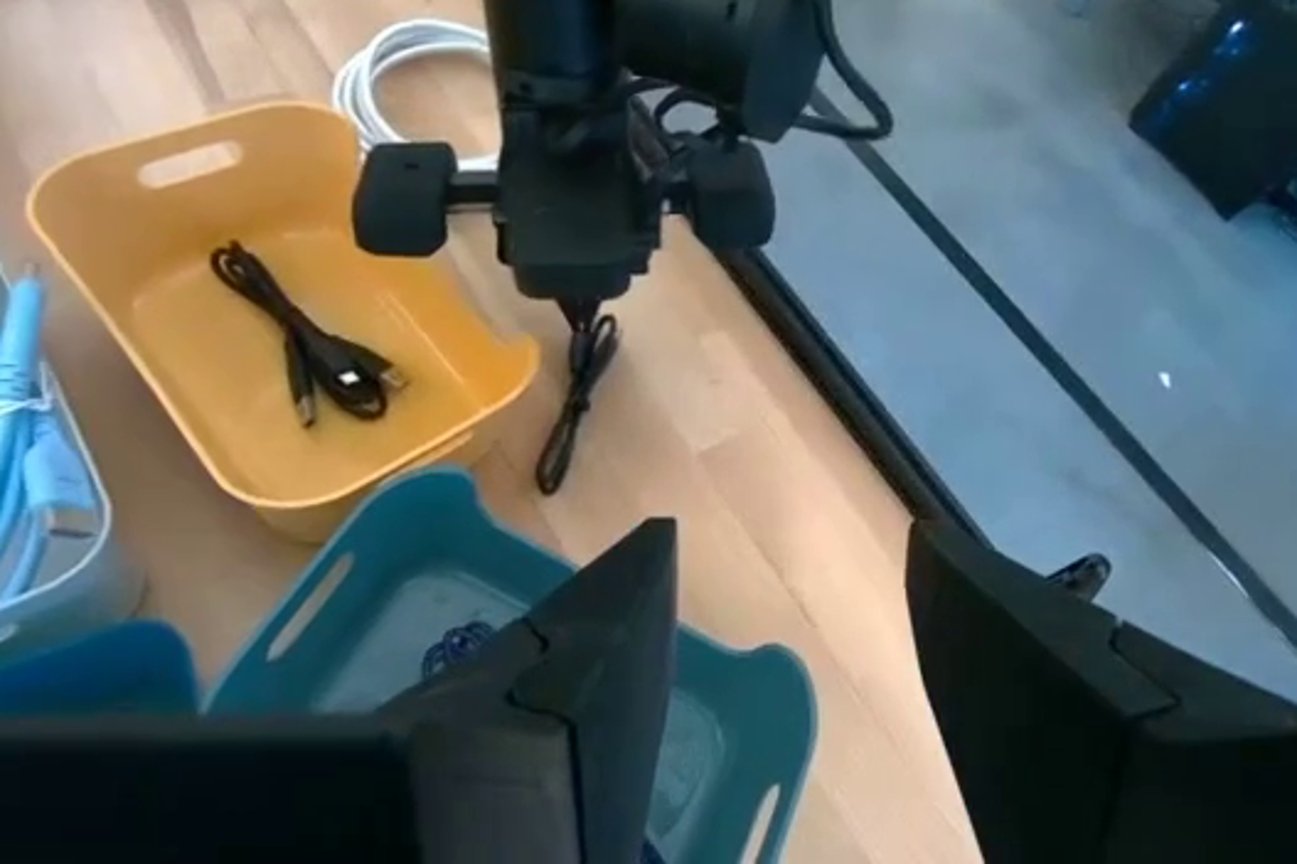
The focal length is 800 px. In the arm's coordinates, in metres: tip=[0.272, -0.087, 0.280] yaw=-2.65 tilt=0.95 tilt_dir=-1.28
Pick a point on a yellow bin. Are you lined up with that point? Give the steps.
Yellow bin: pixel (232, 446)
Where the gripper would land if it went straight down: (561, 802)
Gap right in the picture ≈ -0.177 m
Gap up in the picture ≈ 0.148 m
Picture right, in the arm's axes = (cos(yaw), sin(yaw)) = (cos(-2.65), sin(-2.65)) = (-0.882, -0.472)
Picture up, in the arm's axes = (-sin(yaw), cos(yaw)) = (0.472, -0.882)
Move = gap right × picture right + gap up × picture up = -0.177 × (-0.882, -0.472) + 0.148 × (0.472, -0.882) = (0.226, -0.047) m
Target = tip + move = (0.272, -0.087) + (0.226, -0.047) = (0.498, -0.134) m
Distance to move = √(0.226² + (-0.047)²) = 0.231 m
Lined up (within 0.02 m)? 0.231 ≥ 0.02, so no
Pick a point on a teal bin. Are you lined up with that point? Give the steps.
Teal bin: pixel (363, 624)
Where the gripper would land if it went straight down: (561, 802)
Gap right in the picture ≈ -0.097 m
Gap up in the picture ≈ 0.067 m
Picture right, in the arm's axes = (cos(yaw), sin(yaw)) = (cos(-2.65), sin(-2.65)) = (-0.882, -0.472)
Picture up, in the arm's axes = (-sin(yaw), cos(yaw)) = (0.472, -0.882)
Move = gap right × picture right + gap up × picture up = -0.097 × (-0.882, -0.472) + 0.067 × (0.472, -0.882) = (0.117, -0.013) m
Target = tip + move = (0.272, -0.087) + (0.117, -0.013) = (0.389, -0.100) m
Distance to move = √(0.117² + (-0.013)²) = 0.118 m
Lined up (within 0.02 m)? 0.118 ≥ 0.02, so no
